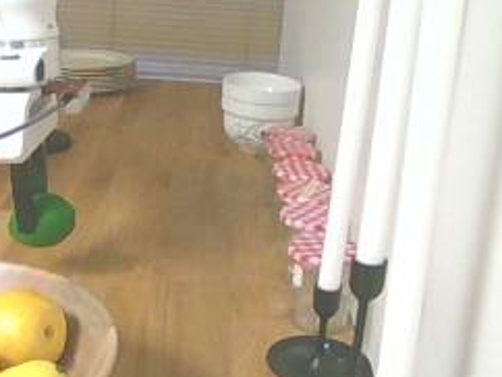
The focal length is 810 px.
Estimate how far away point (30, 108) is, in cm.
90.2
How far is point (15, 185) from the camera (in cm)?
92.5
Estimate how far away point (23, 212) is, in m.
0.940
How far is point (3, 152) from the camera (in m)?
0.854
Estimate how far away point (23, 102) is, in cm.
84.7
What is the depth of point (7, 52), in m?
0.881
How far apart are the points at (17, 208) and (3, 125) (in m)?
0.127
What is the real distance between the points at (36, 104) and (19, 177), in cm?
8.6
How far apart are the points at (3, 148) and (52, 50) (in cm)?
12.9
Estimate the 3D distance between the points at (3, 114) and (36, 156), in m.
0.142
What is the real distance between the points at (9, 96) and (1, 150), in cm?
5.7
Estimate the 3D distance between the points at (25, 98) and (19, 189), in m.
0.126
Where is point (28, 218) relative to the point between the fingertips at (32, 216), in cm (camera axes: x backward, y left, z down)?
3.5, 0.0, 0.1
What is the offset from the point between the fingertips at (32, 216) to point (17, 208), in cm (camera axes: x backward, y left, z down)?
4.0, 1.1, -1.2
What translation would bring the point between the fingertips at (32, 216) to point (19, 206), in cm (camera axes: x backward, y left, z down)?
4.1, 0.8, -1.4
